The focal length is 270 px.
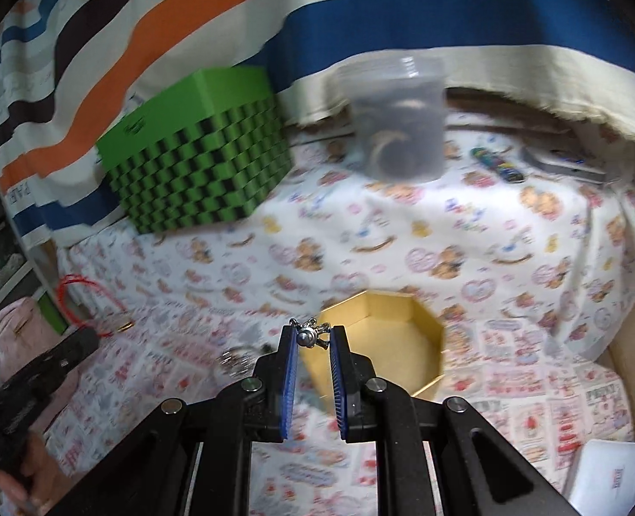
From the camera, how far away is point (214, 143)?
0.581 feet

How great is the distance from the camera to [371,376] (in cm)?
8.4

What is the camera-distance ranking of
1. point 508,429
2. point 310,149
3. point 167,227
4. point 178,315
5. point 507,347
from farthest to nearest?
point 178,315
point 310,149
point 167,227
point 507,347
point 508,429

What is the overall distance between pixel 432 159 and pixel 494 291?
0.467ft

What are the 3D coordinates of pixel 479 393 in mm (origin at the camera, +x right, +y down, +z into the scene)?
(137, 113, 170)

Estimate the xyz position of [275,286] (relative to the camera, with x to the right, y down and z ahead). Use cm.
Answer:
(-4.7, 3.2, 29.2)

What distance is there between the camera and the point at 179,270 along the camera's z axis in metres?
0.32

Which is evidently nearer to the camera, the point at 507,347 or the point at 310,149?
the point at 507,347

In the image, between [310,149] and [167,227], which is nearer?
[167,227]

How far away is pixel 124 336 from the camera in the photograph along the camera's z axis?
337mm

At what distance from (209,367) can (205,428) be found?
9.16 inches

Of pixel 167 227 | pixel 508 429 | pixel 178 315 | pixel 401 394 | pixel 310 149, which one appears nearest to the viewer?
pixel 401 394

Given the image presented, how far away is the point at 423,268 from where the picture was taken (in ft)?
0.75

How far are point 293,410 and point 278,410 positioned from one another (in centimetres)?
16.4

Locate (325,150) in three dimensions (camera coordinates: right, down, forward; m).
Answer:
(0.010, -0.126, 0.293)

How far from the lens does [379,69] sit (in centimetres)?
15.2

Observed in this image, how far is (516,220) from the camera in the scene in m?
0.17

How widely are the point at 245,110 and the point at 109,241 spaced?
1.057 ft

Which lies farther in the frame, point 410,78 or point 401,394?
point 410,78

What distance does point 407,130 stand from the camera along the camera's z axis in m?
0.18

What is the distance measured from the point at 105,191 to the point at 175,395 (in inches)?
12.53

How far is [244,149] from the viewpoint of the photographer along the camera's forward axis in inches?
8.14

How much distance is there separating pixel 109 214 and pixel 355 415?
0.48 metres
